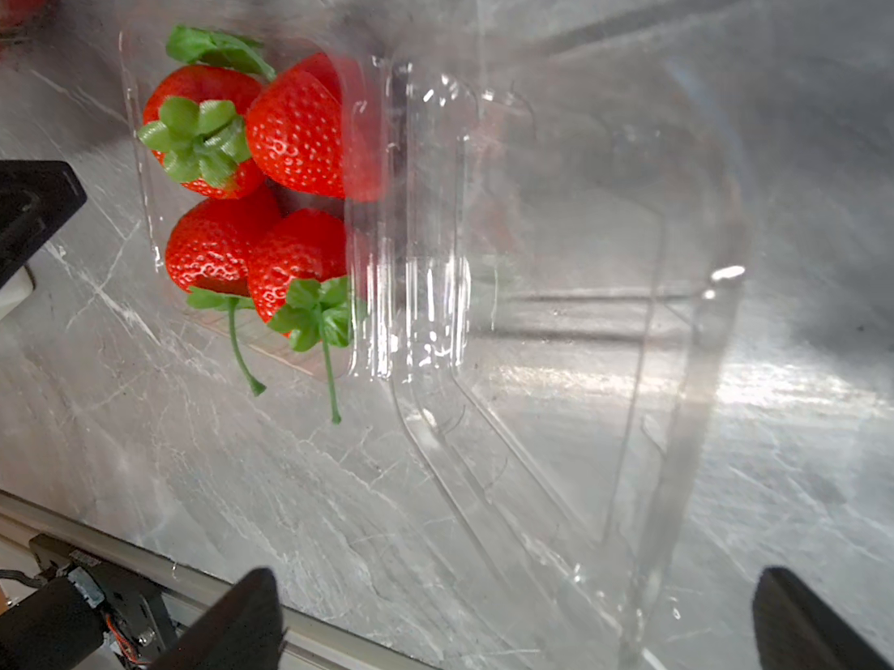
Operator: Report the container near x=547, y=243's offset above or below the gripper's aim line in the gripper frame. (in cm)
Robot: Up: 2.8 cm.
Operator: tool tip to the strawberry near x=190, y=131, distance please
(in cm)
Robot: 15.3 cm.
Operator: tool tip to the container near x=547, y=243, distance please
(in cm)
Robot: 8.9 cm.
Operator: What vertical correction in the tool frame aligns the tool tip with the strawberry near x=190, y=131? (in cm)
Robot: Up: 5.4 cm.
